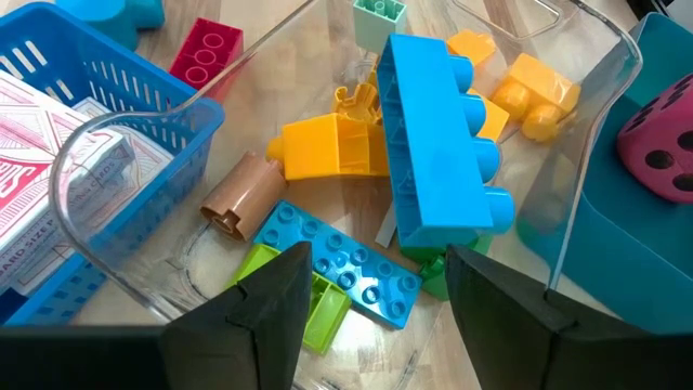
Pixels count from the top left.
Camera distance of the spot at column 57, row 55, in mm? 189
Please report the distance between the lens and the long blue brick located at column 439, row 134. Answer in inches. 7.4
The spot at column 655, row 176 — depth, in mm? 288
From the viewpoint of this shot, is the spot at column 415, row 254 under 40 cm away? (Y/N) Y
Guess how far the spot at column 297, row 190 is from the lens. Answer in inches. 9.0
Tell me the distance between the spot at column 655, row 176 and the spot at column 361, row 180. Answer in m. 0.250
